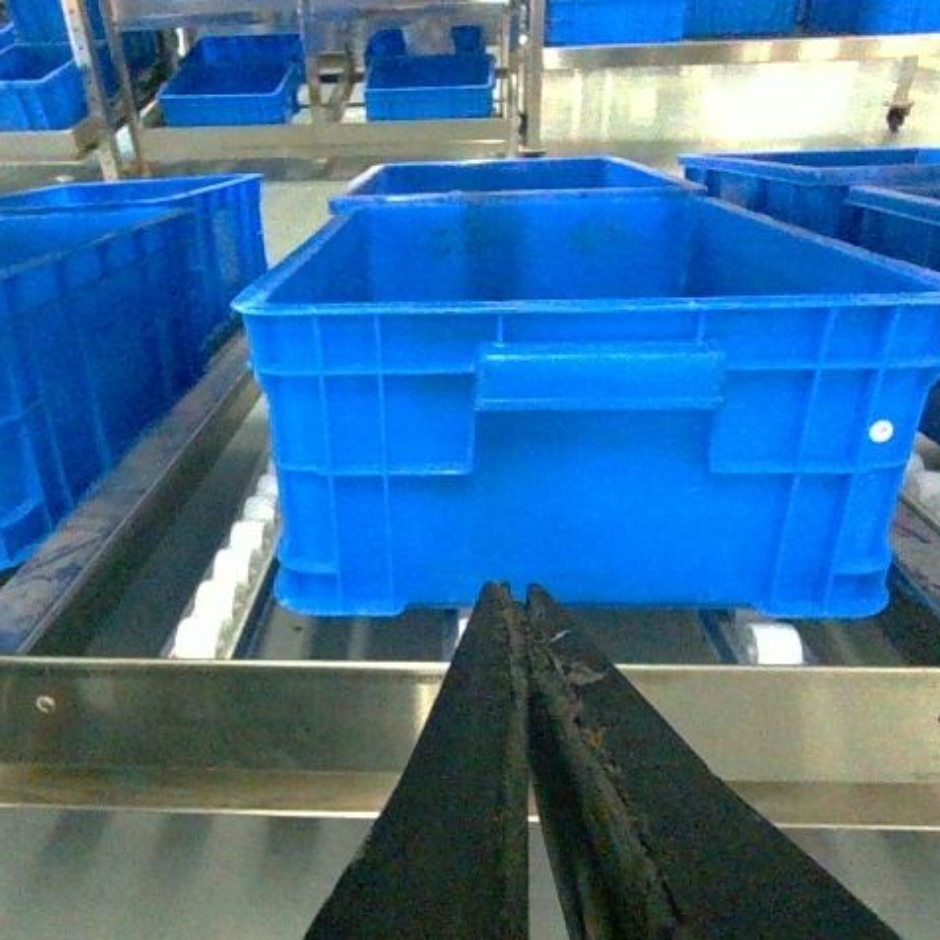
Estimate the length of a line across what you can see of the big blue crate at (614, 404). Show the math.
Real size ≈ 29.0 cm
Edges: (270, 403), (922, 405)
Size in pixels = sqrt((922 - 270)^2 + (405 - 403)^2) = 652 px
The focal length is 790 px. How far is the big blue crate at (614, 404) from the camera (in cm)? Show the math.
Distance = focal length * real size / size in pixels = 790 * 29.0 / 652 = 35.1 cm
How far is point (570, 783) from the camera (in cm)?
7.3
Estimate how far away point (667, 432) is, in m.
0.349
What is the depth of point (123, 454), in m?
0.592
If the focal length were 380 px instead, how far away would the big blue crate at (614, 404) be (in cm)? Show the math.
Distance = focal length * real size / size in pixels = 380 * 29.0 / 652 = 16.9 cm
